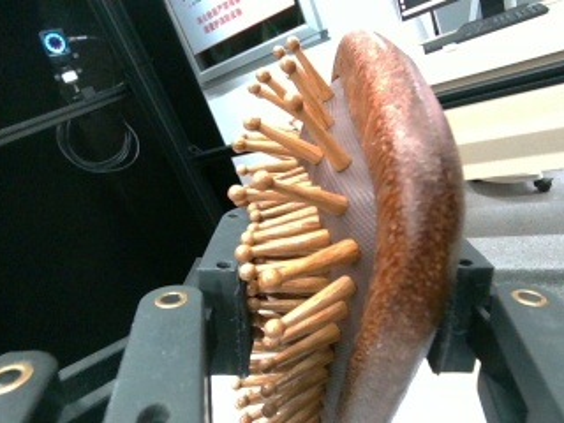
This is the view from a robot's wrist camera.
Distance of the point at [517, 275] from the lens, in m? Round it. 1.25 m
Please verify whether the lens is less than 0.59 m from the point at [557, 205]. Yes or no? No
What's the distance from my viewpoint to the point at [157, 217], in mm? 1496 mm
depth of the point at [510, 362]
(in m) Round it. 0.07 m
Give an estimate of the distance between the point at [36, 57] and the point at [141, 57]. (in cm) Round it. 31 cm
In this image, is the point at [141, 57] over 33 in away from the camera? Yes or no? Yes
